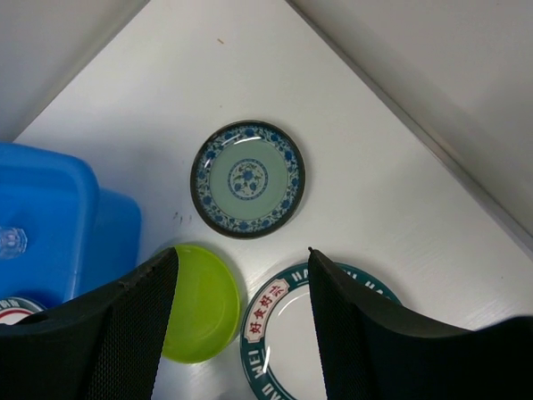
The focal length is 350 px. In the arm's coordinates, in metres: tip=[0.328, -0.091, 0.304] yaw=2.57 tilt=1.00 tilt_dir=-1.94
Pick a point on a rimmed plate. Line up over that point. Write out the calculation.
Rimmed plate: at (296, 343)
Going straight down, the gripper lands at: (321, 250)
Gap right in the picture ~ -0.030 m
Gap up in the picture ~ -0.112 m
Picture right, in the arm's axes = (cos(yaw), sin(yaw)) = (cos(2.57), sin(2.57)) = (-0.841, 0.541)
Picture up, in the arm's axes = (-sin(yaw), cos(yaw)) = (-0.541, -0.841)
Move = gap right * picture right + gap up * picture up = -0.030 * (-0.841, 0.541) + (-0.112) * (-0.541, -0.841) = (0.086, 0.078) m
Goal = tip + move = (0.328, -0.091) + (0.086, 0.078) = (0.414, -0.013) m
Length of the move = sqrt(0.086**2 + 0.078**2) = 0.116 m
Lined up already (within 0.02 m)? 0.116 >= 0.02, so no
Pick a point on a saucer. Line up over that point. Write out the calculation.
Saucer: at (247, 179)
Going straight down, the gripper lands at: (321, 250)
Gap right in the picture ~ -0.091 m
Gap up in the picture ~ 0.090 m
Picture right, in the arm's axes = (cos(yaw), sin(yaw)) = (cos(2.57), sin(2.57)) = (-0.841, 0.541)
Picture up, in the arm's axes = (-sin(yaw), cos(yaw)) = (-0.541, -0.841)
Move = gap right * picture right + gap up * picture up = -0.091 * (-0.841, 0.541) + 0.090 * (-0.541, -0.841) = (0.028, -0.125) m
Goal = tip + move = (0.328, -0.091) + (0.028, -0.125) = (0.356, -0.216) m
Length of the move = sqrt(0.028**2 + (-0.125)**2) = 0.128 m
Lined up already (within 0.02 m)? 0.128 >= 0.02, so no
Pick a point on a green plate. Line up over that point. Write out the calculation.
Green plate: at (198, 304)
Going straight down, the gripper lands at: (321, 250)
Gap right in the picture ~ -0.158 m
Gap up in the picture ~ -0.073 m
Picture right, in the arm's axes = (cos(yaw), sin(yaw)) = (cos(2.57), sin(2.57)) = (-0.841, 0.541)
Picture up, in the arm's axes = (-sin(yaw), cos(yaw)) = (-0.541, -0.841)
Move = gap right * picture right + gap up * picture up = -0.158 * (-0.841, 0.541) + (-0.073) * (-0.541, -0.841) = (0.172, -0.024) m
Goal = tip + move = (0.328, -0.091) + (0.172, -0.024) = (0.500, -0.115) m
Length of the move = sqrt(0.172**2 + (-0.024)**2) = 0.174 m
Lined up already (within 0.02 m)? 0.174 >= 0.02, so no
